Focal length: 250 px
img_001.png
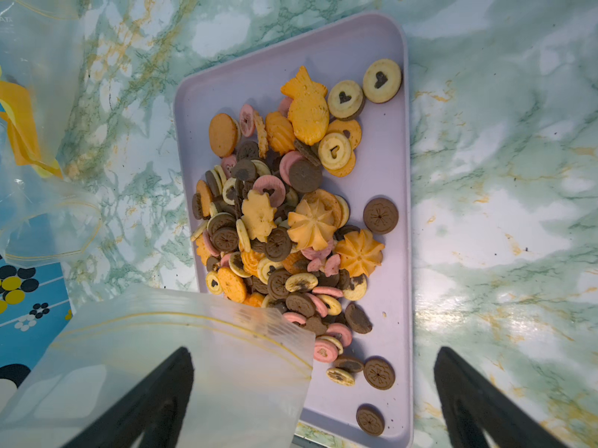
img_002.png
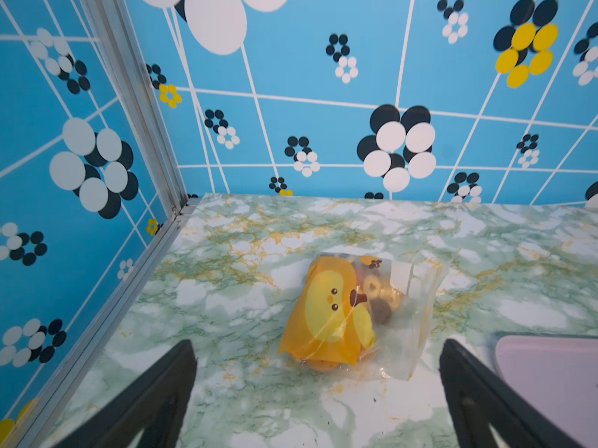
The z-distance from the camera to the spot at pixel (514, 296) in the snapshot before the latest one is 19 cm.
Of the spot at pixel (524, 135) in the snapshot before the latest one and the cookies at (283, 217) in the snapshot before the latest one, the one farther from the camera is the cookies at (283, 217) in the snapshot before the latest one.
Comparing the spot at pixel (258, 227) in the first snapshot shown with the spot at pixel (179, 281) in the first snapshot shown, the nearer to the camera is the spot at pixel (258, 227) in the first snapshot shown.
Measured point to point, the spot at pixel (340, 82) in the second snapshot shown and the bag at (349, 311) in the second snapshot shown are 35 cm apart.
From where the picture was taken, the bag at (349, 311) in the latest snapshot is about 30 cm away.
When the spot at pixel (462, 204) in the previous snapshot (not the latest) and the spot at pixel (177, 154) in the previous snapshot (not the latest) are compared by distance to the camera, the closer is the spot at pixel (462, 204) in the previous snapshot (not the latest).
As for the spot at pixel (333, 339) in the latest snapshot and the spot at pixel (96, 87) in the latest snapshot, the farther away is the spot at pixel (96, 87) in the latest snapshot.
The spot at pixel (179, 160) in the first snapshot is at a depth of 33 cm.
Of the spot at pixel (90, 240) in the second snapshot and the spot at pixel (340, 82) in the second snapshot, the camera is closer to the spot at pixel (90, 240) in the second snapshot.
